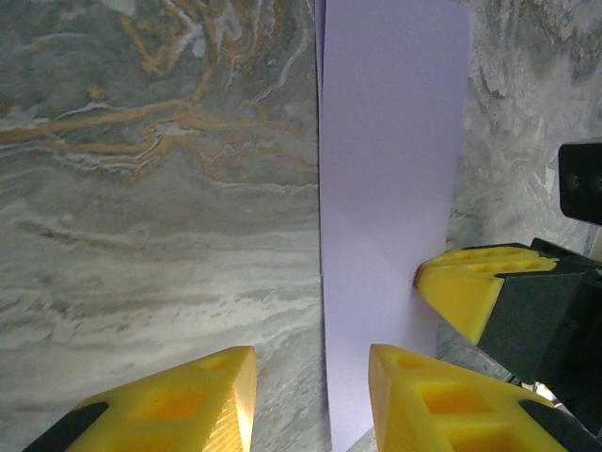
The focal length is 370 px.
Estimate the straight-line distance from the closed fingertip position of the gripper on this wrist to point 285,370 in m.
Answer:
0.057

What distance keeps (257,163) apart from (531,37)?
219 millimetres

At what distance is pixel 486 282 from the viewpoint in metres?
0.168

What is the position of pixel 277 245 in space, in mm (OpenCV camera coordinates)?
(-9, 6, 127)

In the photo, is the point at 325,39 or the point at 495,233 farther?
the point at 495,233

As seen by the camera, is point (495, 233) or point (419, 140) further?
point (495, 233)

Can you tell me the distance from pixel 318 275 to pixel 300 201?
3.3 cm

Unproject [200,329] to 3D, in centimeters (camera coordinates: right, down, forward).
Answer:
(-3.2, 3.2, 11.4)

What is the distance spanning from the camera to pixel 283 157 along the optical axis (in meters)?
0.120

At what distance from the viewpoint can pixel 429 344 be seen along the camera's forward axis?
0.758 feet

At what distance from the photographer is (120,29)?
81 millimetres

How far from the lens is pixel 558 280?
16.4 cm

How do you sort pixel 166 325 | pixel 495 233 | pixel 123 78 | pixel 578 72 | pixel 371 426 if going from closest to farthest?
pixel 123 78 < pixel 166 325 < pixel 371 426 < pixel 495 233 < pixel 578 72

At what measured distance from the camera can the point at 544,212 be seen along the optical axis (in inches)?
13.25

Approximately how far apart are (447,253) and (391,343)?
0.197 feet

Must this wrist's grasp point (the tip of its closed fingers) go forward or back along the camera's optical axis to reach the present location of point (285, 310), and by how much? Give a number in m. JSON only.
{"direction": "forward", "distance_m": 0.044}

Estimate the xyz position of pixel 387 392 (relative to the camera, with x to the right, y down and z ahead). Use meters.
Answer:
(0.016, 0.033, 0.073)

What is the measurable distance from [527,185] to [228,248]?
0.266 meters

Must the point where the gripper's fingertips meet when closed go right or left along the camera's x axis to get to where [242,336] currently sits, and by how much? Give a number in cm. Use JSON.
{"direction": "left", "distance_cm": 2.3}

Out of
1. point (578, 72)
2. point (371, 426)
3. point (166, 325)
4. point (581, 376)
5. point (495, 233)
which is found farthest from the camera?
point (578, 72)

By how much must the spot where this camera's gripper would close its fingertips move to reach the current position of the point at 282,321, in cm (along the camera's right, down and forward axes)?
(-1.0, 0.0, 4.5)

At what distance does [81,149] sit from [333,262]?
0.318 ft

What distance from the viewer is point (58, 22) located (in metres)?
0.074

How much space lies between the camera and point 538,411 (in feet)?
0.196

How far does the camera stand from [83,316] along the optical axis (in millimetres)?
90

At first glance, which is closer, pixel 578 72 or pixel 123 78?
pixel 123 78

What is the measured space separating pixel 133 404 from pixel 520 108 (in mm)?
272
